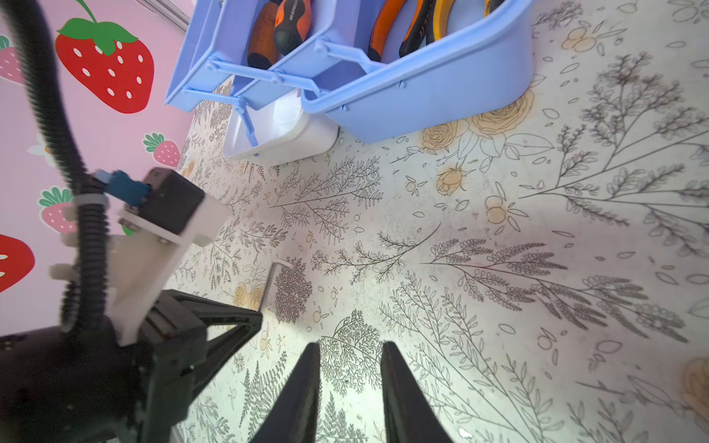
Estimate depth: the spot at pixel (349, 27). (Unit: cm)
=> 15.8 cm.
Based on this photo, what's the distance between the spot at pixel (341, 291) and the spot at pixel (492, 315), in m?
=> 0.116 m.
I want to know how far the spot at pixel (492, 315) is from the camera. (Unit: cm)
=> 14.3 cm.
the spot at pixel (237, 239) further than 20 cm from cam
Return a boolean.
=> True
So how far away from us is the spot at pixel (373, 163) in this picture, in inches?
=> 9.0 in.
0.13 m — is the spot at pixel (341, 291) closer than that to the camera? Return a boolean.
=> False
